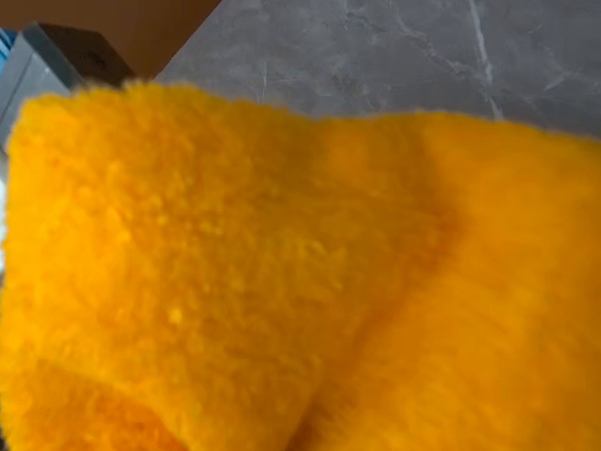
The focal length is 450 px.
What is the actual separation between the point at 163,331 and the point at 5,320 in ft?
0.08

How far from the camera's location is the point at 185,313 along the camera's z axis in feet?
0.19

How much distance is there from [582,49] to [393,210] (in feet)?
1.42

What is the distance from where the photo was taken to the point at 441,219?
0.07 m

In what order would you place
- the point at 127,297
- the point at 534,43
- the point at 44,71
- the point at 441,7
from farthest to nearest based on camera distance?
the point at 441,7
the point at 534,43
the point at 44,71
the point at 127,297

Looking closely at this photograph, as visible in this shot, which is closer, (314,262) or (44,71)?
(314,262)

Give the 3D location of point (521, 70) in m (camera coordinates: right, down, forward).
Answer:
(0.166, -0.112, 0.444)

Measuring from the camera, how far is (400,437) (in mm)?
69

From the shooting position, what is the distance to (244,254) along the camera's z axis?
60mm

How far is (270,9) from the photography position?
614 mm

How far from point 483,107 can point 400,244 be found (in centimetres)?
39.8

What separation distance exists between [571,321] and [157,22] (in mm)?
688

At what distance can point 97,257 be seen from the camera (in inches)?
2.16

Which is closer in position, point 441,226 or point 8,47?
point 441,226

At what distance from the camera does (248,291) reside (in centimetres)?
6.1

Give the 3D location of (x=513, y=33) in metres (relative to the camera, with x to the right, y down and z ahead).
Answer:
(0.167, -0.147, 0.468)

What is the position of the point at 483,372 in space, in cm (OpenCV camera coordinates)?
(2.4, 1.9, 7.0)

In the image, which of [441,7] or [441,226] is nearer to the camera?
[441,226]

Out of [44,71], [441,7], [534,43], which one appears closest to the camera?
[44,71]

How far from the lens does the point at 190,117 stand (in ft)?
0.20

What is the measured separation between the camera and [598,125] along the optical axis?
39.9 centimetres

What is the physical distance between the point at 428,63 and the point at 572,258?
436 millimetres
